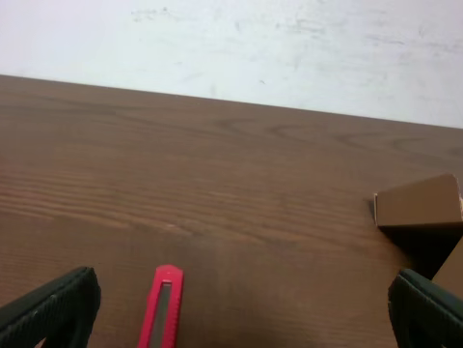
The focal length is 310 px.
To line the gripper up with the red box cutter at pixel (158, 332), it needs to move six centimetres to the left.
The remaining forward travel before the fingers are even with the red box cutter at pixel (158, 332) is eight centimetres.
